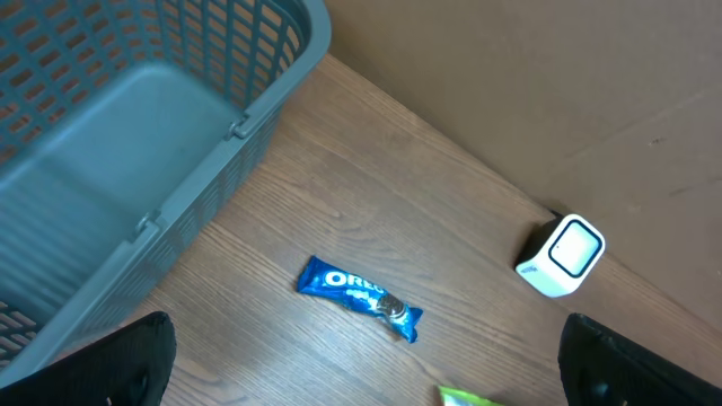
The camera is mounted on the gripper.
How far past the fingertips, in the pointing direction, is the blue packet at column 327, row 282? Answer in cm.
Roughly 34.4cm.
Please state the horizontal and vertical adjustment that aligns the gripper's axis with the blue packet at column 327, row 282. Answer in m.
It's 0.050m left and 0.252m down in the gripper's frame.
